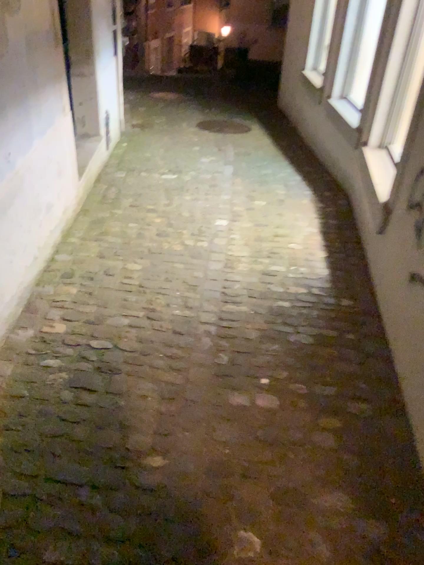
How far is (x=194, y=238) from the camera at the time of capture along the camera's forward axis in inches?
114

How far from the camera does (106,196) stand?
3441 millimetres

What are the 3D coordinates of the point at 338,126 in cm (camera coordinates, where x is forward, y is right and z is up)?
(434, 118, 140)

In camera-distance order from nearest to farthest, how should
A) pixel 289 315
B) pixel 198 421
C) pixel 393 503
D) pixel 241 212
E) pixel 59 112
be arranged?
pixel 393 503
pixel 198 421
pixel 289 315
pixel 59 112
pixel 241 212

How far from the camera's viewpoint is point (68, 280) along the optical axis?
7.73 feet

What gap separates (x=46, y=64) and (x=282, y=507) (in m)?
2.21

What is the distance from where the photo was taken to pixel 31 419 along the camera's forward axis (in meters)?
1.56

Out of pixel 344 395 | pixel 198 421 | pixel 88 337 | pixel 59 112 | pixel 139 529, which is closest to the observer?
pixel 139 529

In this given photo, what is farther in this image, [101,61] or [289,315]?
[101,61]

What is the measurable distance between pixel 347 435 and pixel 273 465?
0.95ft

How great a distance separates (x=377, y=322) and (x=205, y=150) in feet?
9.91

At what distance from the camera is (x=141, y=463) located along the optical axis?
4.74 feet

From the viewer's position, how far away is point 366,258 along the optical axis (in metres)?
2.74

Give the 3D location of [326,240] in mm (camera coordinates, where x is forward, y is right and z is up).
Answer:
(2947, 729, 226)

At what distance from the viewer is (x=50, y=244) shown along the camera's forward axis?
2.50 m

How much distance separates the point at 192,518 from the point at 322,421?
1.88 feet

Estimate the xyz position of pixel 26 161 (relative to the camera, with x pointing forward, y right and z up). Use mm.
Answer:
(2025, -800, 500)

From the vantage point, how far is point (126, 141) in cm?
476

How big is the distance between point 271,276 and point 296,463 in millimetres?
1213

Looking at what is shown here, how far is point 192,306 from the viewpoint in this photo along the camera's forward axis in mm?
2227

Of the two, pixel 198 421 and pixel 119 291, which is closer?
pixel 198 421

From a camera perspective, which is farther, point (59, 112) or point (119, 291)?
point (59, 112)

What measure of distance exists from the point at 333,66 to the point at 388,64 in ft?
5.01
